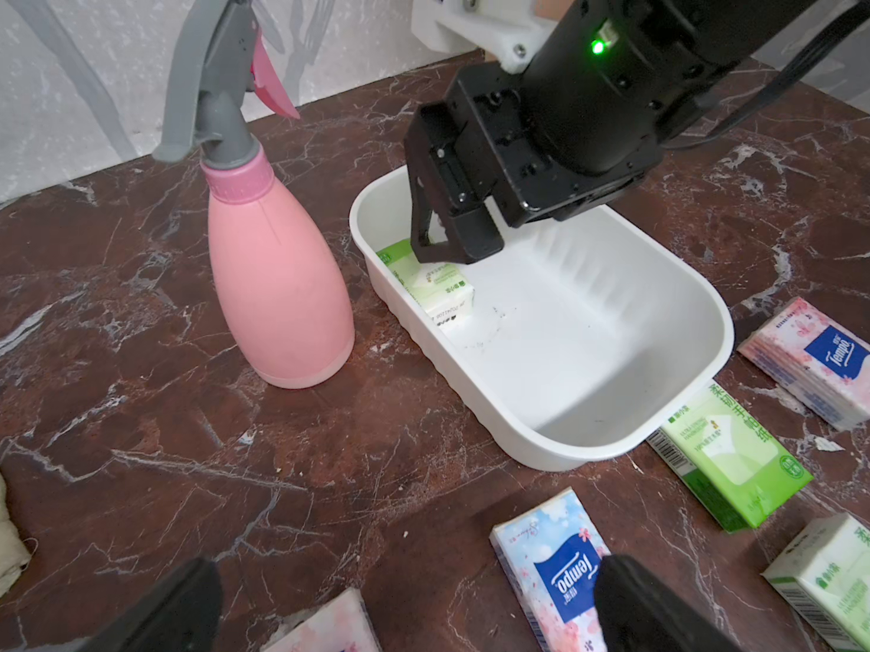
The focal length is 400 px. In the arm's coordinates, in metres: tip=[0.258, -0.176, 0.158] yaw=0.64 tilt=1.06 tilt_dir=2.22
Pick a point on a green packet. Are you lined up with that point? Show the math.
Green packet: pixel (736, 467)
Spot straight below the gripper: (411, 608)
Offset right in the image ≈ 0.188 m
Offset up in the image ≈ 0.063 m
Image right, in the arm's axes = (cos(yaw), sin(yaw)) = (cos(0.64), sin(0.64)) = (0.802, 0.597)
Image up, in the arm's axes = (-sin(yaw), cos(yaw)) = (-0.597, 0.802)
Move = offset right × image right + offset up × image up = 0.188 × (0.802, 0.597) + 0.063 × (-0.597, 0.802) = (0.113, 0.163) m
Goal = tip + move = (0.258, -0.176) + (0.113, 0.163) = (0.371, -0.013) m
Length of the move = √(0.113² + 0.163²) = 0.198 m
Lined up (within 0.02 m)? 0.198 ≥ 0.02, so no
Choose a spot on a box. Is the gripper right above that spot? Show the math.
Box: pixel (551, 549)
Spot straight below the gripper: (411, 608)
Offset right in the image ≈ 0.075 m
Offset up in the image ≈ 0.023 m
Image right, in the arm's axes = (cos(yaw), sin(yaw)) = (cos(0.64), sin(0.64)) = (0.802, 0.597)
Image up, in the arm's axes = (-sin(yaw), cos(yaw)) = (-0.597, 0.802)
Move = offset right × image right + offset up × image up = 0.075 × (0.802, 0.597) + 0.023 × (-0.597, 0.802) = (0.046, 0.063) m
Goal = tip + move = (0.258, -0.176) + (0.046, 0.063) = (0.304, -0.113) m
Length of the move = √(0.046² + 0.063²) = 0.078 m
Lined up (within 0.02 m)? 0.078 ≥ 0.02, so no
